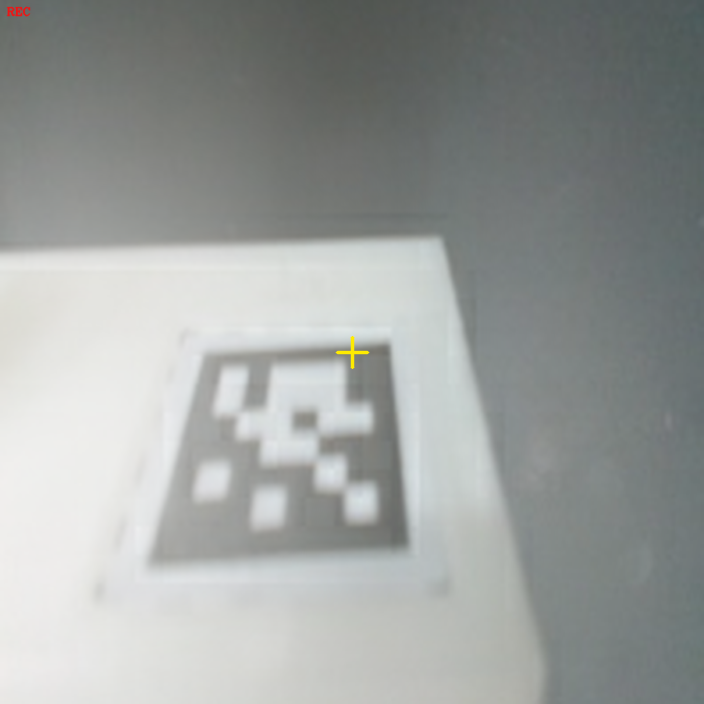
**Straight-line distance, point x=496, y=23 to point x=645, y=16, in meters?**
0.029

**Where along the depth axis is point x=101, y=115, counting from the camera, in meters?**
0.117

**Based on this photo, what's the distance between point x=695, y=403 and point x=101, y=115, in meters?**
0.137

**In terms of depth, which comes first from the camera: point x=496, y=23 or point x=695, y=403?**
point x=496, y=23

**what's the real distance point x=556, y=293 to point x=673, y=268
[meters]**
0.025

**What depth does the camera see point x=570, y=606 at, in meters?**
0.148

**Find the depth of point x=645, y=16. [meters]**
0.108

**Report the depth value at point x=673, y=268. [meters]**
0.121

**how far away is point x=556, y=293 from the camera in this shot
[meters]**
0.124

